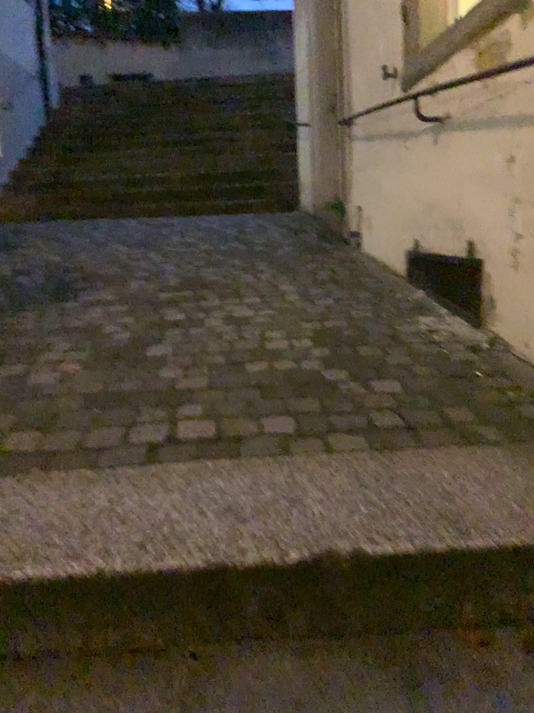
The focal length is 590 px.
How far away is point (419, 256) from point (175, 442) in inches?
64.2

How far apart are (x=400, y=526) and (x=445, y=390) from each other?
70 centimetres

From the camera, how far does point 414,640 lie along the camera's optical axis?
989mm

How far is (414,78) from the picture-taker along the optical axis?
2566 millimetres

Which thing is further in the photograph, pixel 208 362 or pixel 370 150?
pixel 370 150

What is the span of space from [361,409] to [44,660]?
903 millimetres

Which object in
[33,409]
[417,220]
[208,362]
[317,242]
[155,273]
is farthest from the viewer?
[317,242]

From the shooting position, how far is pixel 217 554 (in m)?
1.00

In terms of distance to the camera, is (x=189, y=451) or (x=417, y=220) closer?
(x=189, y=451)

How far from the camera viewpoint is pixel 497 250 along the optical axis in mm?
1908

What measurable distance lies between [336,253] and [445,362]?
2.04m

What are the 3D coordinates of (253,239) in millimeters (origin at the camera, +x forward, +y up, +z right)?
(4340, 802, -94)

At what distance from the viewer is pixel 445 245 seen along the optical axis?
2.32 meters

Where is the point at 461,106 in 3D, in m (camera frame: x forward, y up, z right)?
(2.13, 0.88, 0.71)

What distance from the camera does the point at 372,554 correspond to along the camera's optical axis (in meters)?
0.99

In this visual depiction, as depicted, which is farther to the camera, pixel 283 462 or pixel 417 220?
pixel 417 220

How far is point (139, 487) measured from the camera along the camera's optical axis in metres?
1.23

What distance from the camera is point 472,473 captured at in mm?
1217

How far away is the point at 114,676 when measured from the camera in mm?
963

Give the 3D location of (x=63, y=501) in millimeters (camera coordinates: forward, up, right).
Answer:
(1169, -302, -400)

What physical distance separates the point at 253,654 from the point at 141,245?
12.0 ft

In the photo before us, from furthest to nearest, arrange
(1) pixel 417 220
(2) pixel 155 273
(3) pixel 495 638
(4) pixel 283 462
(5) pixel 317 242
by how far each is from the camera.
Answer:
1. (5) pixel 317 242
2. (2) pixel 155 273
3. (1) pixel 417 220
4. (4) pixel 283 462
5. (3) pixel 495 638

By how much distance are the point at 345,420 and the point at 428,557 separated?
53cm
